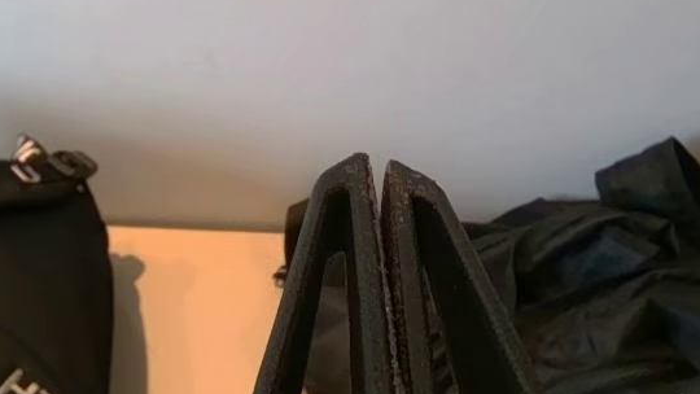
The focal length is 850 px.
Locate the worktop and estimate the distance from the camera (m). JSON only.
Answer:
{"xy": [184, 319], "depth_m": 0.741}

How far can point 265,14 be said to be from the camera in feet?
2.133

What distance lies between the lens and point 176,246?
80.1 centimetres

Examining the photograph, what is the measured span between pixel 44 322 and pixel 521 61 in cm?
40.4

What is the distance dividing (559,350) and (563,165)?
0.200 m

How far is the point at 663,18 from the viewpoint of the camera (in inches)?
25.16

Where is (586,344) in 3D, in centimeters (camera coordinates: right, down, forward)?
(16.5, 10.4, 59.9)

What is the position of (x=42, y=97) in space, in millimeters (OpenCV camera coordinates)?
(-267, -85, 716)

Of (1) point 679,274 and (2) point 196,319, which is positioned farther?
(2) point 196,319

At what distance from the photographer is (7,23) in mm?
665

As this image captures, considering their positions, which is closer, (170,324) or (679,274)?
(679,274)

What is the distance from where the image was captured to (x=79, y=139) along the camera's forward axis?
74.9 cm

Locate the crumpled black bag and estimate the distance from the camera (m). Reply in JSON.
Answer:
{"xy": [682, 306], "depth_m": 0.598}

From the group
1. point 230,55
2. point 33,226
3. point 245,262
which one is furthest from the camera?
point 245,262

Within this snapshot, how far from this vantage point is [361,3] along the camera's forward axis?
63.9 centimetres

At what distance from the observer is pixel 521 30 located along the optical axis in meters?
0.651

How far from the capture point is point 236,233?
811 mm

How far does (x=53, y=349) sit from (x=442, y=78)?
362mm

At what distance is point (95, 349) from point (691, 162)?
1.632 ft
